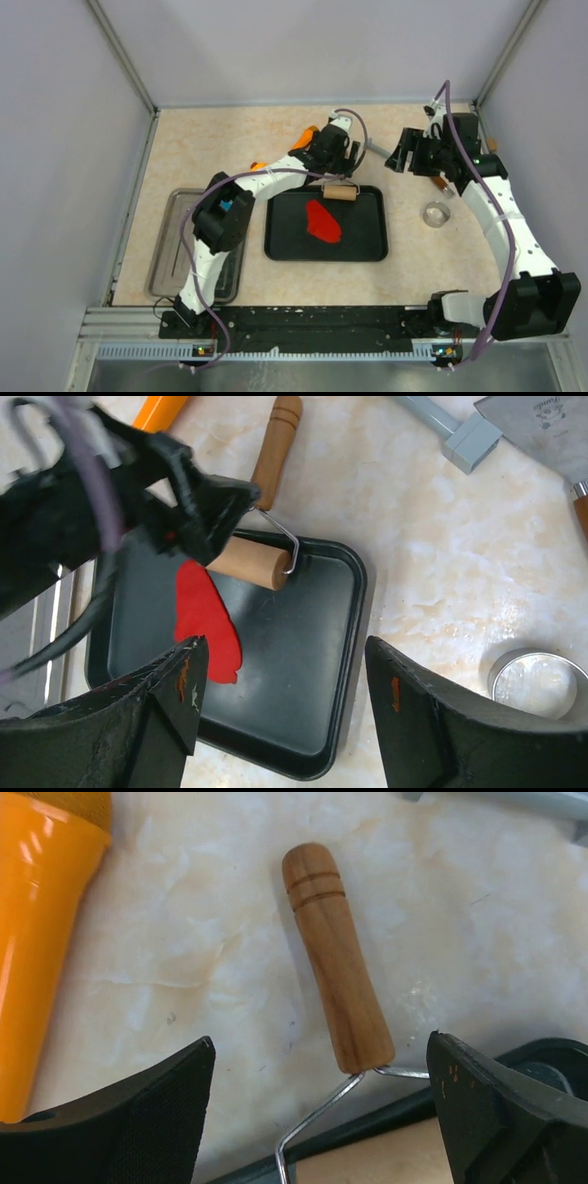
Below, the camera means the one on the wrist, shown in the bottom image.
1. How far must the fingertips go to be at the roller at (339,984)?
Distance is 4.7 cm.
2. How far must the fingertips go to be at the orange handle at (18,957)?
Distance is 14.8 cm.
